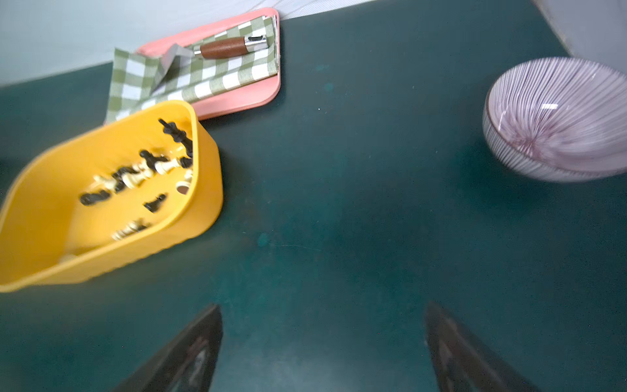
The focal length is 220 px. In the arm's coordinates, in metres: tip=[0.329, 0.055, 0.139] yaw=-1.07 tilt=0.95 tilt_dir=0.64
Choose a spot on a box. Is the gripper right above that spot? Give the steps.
Box: at (142, 250)
Spot straight below the gripper: (345, 315)
Error right in the image ~ -0.223 m
Error up in the image ~ 0.059 m
Image right, in the arm's axes = (cos(yaw), sin(yaw)) = (cos(-1.07), sin(-1.07)) = (0.480, -0.877)
Image up, in the arm's axes = (-sin(yaw), cos(yaw)) = (0.877, 0.480)
Move = error right * image right + error up * image up = -0.223 * (0.480, -0.877) + 0.059 * (0.877, 0.480) = (-0.055, 0.224) m
New position = tip + move = (0.329, 0.055) + (-0.055, 0.224) = (0.274, 0.279) m
Length of the move = sqrt((-0.055)**2 + 0.224**2) = 0.231 m
Lined up (within 0.02 m)? 0.231 >= 0.02, so no
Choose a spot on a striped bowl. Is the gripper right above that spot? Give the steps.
Striped bowl: at (555, 121)
Spot straight below the gripper: (345, 315)
Error right in the image ~ 0.219 m
Error up in the image ~ 0.161 m
Image right, in the arm's axes = (cos(yaw), sin(yaw)) = (cos(-1.07), sin(-1.07)) = (0.480, -0.877)
Image up, in the arm's axes = (-sin(yaw), cos(yaw)) = (0.877, 0.480)
Move = error right * image right + error up * image up = 0.219 * (0.480, -0.877) + 0.161 * (0.877, 0.480) = (0.246, -0.115) m
New position = tip + move = (0.329, 0.055) + (0.246, -0.115) = (0.575, -0.060) m
Length of the move = sqrt(0.246**2 + (-0.115)**2) = 0.272 m
Lined up (within 0.02 m)? 0.272 >= 0.02, so no
